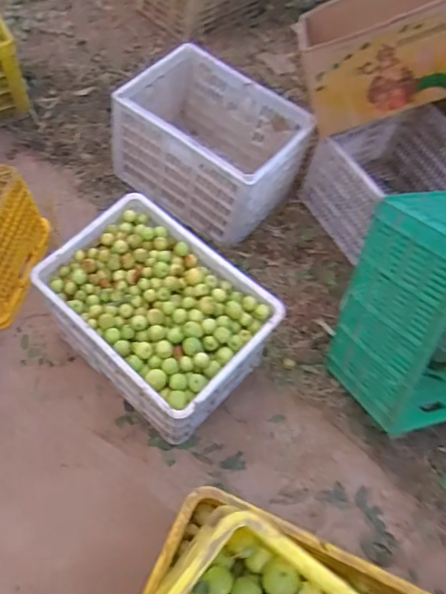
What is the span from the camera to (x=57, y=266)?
114.0cm

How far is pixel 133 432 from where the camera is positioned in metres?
1.217

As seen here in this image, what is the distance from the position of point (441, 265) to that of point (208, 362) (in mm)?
493

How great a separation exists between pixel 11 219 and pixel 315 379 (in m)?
0.901

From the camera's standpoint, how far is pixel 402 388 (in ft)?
3.817

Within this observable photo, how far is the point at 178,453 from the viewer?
119.5 cm

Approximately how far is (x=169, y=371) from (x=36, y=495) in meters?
0.470

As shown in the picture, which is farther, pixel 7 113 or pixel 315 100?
pixel 7 113

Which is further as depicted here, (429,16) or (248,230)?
(248,230)

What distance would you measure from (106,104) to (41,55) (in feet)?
1.795

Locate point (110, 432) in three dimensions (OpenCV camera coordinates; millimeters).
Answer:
(-285, 343, 1216)

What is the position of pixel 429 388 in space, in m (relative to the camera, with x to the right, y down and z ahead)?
(0.519, 0.237, 1.345)

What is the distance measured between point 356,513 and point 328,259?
73.3 centimetres

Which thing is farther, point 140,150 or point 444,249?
point 140,150

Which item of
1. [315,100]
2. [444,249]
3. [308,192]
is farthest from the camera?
[308,192]

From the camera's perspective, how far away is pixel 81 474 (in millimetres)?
1157

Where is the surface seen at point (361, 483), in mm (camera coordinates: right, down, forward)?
(324, 448, 1229)

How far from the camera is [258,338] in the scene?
41.48 inches

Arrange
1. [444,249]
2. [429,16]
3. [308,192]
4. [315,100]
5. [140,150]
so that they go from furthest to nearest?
[308,192] > [140,150] > [315,100] > [429,16] > [444,249]

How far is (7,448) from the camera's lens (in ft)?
3.812

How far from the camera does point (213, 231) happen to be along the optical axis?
153.7cm

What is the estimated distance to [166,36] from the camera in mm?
2237

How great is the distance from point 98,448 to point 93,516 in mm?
157
